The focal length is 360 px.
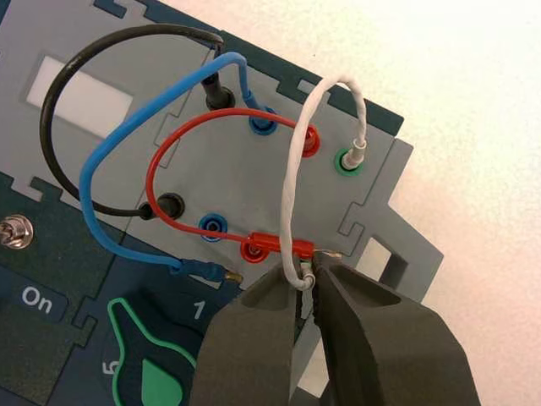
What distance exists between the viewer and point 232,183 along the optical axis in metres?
0.177

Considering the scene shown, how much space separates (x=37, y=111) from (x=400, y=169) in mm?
181

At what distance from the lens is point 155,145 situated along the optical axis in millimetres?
179

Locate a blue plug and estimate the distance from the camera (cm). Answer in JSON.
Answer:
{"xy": [213, 271], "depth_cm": 15.8}

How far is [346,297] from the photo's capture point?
3.64 inches

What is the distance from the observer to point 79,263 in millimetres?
183

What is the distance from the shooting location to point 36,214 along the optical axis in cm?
18.4

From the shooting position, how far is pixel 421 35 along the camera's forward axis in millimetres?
254

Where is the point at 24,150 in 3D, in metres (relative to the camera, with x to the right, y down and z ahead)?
(-0.122, -0.026, 0.183)

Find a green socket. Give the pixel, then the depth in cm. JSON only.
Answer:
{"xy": [350, 159], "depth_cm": 16.0}

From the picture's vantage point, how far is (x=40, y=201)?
184 mm

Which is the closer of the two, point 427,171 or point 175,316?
point 175,316

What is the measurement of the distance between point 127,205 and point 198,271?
0.187 ft

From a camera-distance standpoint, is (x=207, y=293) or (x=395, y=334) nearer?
(x=395, y=334)

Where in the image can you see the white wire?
(289, 203)

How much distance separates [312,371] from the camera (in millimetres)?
265

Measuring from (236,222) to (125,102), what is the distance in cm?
8.1

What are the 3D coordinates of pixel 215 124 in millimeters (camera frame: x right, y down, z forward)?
(-27, -38, 177)

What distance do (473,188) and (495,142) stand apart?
3.7 cm

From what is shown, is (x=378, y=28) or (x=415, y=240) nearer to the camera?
(x=415, y=240)
